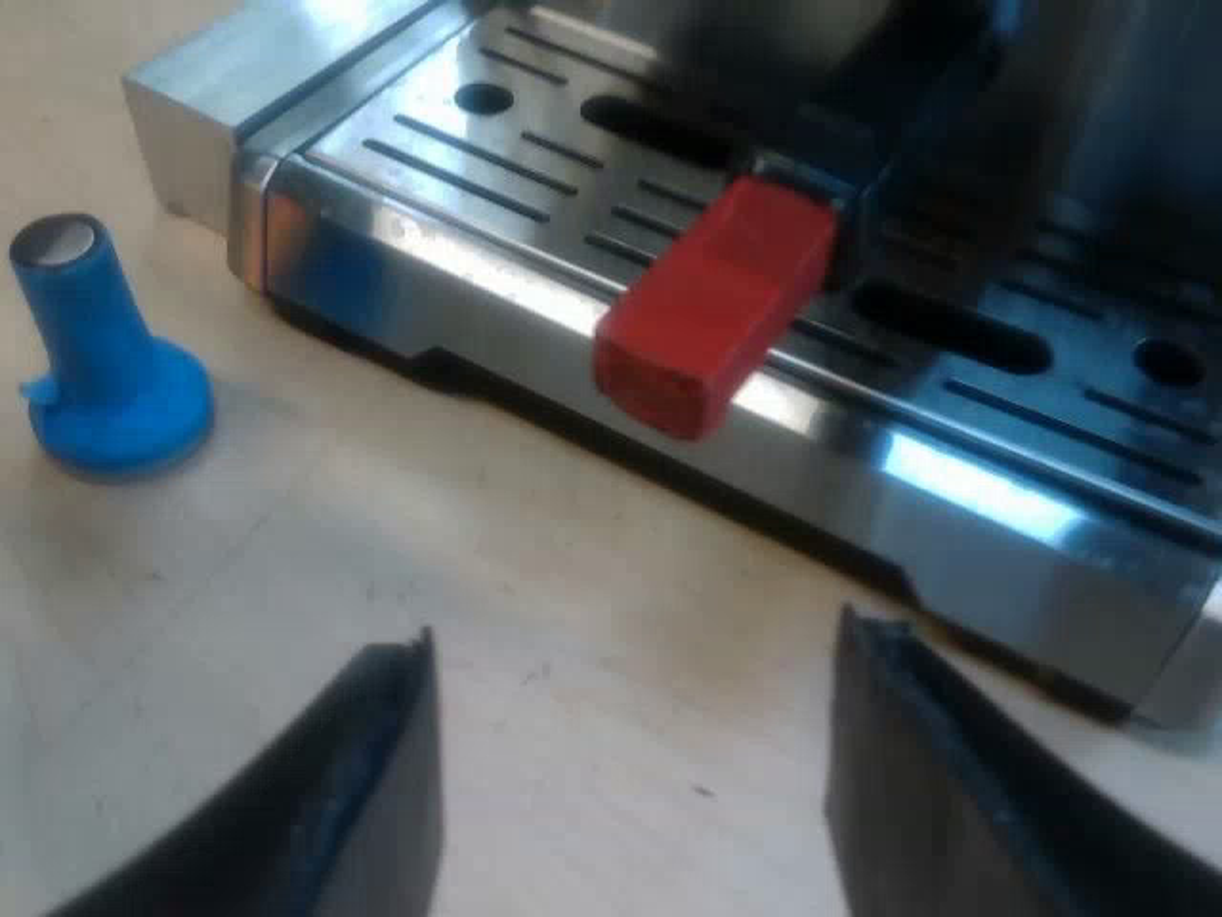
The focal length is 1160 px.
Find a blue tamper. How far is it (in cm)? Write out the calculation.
Location: (96, 356)
Edges: (10, 246), (165, 466)
Size in the image = √((165 − 10)² + (466 − 246)²) = 269 px
Physical size ≈ 7.6 cm
Distance from the camera = focal length × physical size / size in the image = 1160 × 7.6 / 269 = 32.8 cm
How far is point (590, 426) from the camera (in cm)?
38.3
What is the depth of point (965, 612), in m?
0.309
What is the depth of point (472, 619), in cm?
33.2
